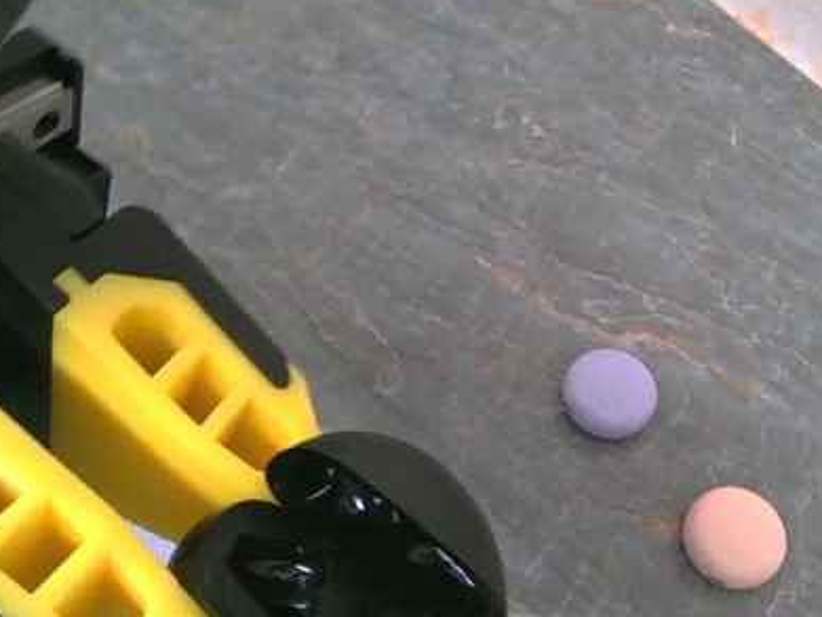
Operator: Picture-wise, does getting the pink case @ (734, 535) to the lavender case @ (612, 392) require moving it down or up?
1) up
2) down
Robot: 1
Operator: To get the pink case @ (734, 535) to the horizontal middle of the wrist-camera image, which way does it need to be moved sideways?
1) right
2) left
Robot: 2
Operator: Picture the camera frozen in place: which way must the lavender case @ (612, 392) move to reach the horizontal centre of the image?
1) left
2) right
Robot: 1
